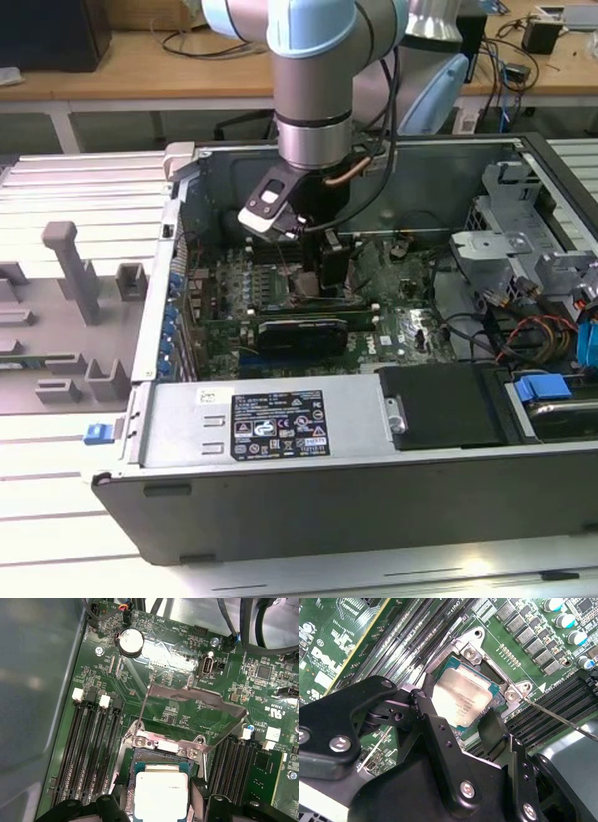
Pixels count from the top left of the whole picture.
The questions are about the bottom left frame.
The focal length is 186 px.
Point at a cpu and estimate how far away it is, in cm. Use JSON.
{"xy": [161, 795], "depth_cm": 14.5}
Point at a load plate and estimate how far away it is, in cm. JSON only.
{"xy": [201, 698], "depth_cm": 16.4}
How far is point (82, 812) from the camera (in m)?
0.094
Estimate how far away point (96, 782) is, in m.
0.153
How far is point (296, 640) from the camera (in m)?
0.187
